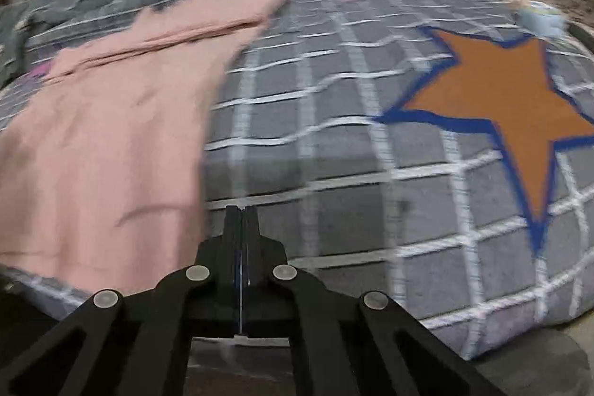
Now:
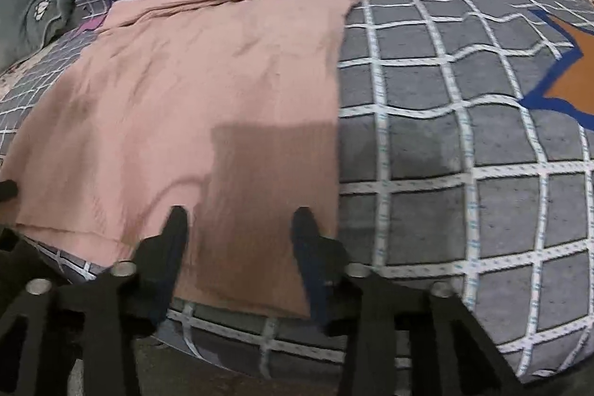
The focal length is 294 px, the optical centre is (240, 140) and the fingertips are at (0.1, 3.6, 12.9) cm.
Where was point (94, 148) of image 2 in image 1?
[35, 186]
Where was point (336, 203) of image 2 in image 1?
[202, 218]
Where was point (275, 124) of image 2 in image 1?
[157, 160]
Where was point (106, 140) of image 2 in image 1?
[44, 179]
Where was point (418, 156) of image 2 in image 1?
[266, 176]
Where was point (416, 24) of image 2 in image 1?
[292, 62]
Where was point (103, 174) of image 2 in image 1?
[42, 207]
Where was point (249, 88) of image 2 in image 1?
[142, 133]
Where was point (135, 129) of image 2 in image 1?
[65, 170]
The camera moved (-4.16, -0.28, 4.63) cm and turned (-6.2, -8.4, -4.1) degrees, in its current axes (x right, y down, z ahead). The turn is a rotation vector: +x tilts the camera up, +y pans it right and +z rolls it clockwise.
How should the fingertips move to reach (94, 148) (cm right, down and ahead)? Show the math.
In image 1: (35, 186)
Lens distortion: too large to triangulate
Depth ≈ 20.1 cm
Right of the camera ≈ -11.0 cm
Down from the camera ≈ 0.6 cm
From the fingertips = (right, down, depth) - fingertips = (-11.0, 0.6, 20.1) - (0.1, 3.6, 12.9) = (-11.1, -3.0, 7.2) cm
Between the fingers? no
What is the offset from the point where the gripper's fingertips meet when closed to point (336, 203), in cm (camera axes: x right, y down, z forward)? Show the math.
In image 1: (202, 218)
Lens distortion: small
Corrected for the turn = (202, 218) rotated by (6.2, 8.4, 4.1) degrees = (241, 183)
Shift in x = 241 - 336 = -95 px
Pixels from centre = 241 - 240 = 1 px
Depth = (focal length * move right - pixels from centre * move ahead) / shift = (294 * (-4.16) - 1 * 4.63) / (-95) = (-1223.04 - 4.63) / (-95) = -1227.67 / (-95) = 12.9 cm
Right of the camera ≈ 4.4 cm
Down from the camera ≈ 2.9 cm
From the fingertips = (right, down, depth) - fingertips = (4.4, 2.9, 12.9) - (0.1, 3.6, 12.9) = (4.3, -0.7, 0.0) cm
Between the fingers? maybe
